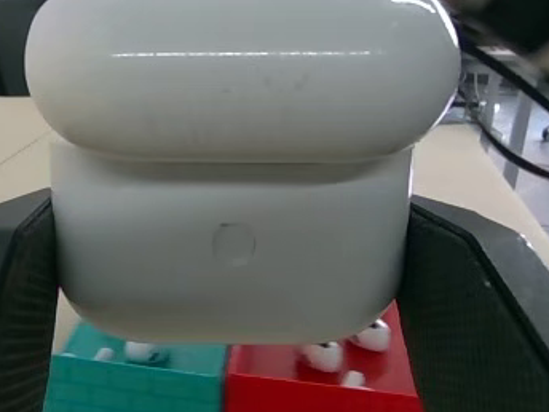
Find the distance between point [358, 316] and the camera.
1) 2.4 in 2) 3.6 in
2
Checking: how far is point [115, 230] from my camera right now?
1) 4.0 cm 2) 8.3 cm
2
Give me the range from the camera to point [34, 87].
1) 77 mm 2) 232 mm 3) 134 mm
1
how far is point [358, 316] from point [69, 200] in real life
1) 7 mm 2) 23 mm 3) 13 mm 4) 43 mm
4
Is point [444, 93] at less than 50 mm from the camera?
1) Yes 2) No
2
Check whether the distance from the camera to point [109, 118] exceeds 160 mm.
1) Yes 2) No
2
